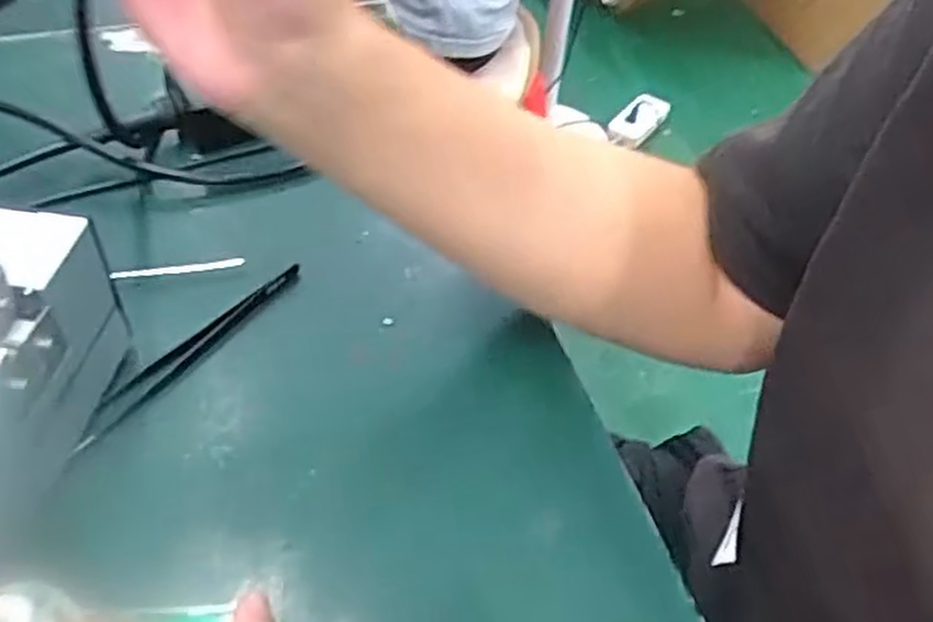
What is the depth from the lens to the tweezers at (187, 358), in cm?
37.8
